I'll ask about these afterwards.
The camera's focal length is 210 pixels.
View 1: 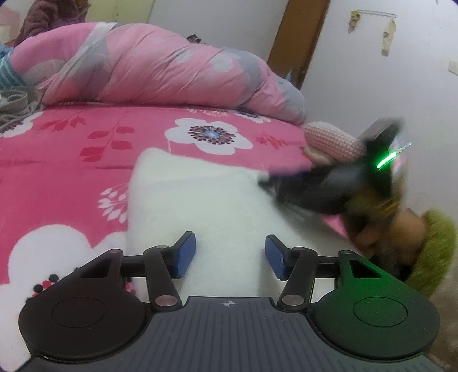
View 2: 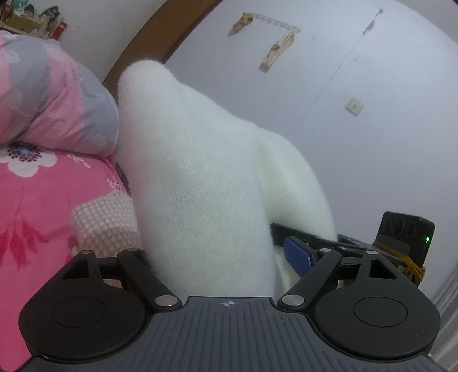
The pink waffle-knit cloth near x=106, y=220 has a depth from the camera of 298 mm.
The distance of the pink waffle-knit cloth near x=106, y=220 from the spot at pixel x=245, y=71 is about 1260 mm.
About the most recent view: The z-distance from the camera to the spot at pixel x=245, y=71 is 1227 mm.
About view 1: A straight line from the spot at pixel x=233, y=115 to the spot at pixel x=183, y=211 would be 672 mm long.
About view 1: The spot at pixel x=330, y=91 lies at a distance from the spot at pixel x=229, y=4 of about 1608 mm.
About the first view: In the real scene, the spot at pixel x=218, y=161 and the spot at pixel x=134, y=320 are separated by 398 mm, point to point.
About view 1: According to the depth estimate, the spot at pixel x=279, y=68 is 2128 mm from the camera.
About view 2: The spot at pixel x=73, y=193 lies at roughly 415 mm from the camera.
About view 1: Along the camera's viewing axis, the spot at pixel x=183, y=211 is 188 mm out.
